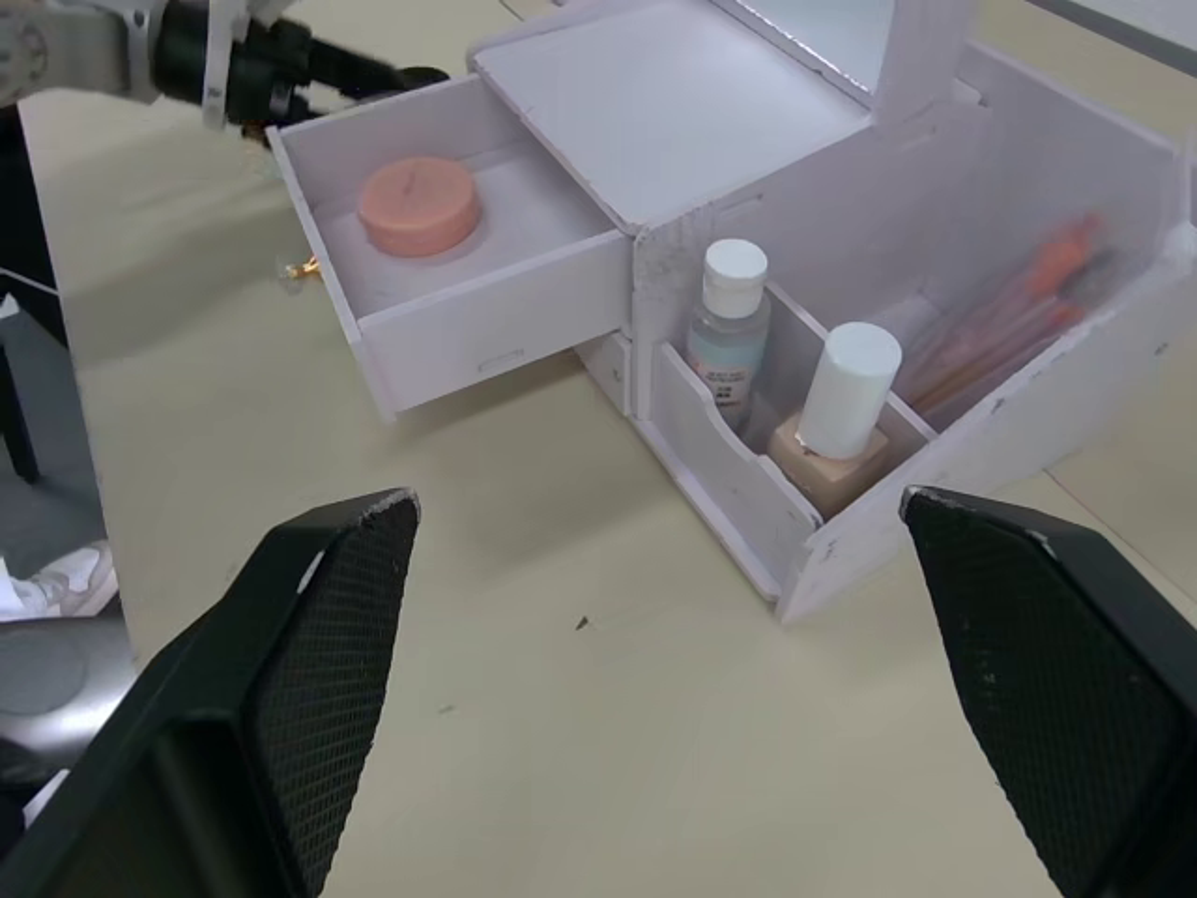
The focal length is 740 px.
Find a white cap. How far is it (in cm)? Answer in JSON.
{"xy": [863, 356], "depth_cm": 22.7}
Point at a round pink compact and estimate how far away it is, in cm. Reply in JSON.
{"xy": [418, 206], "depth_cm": 32.4}
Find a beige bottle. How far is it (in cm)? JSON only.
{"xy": [833, 449], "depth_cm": 25.4}
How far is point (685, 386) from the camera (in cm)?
29.9
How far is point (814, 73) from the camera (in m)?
0.32
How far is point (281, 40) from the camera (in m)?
0.37
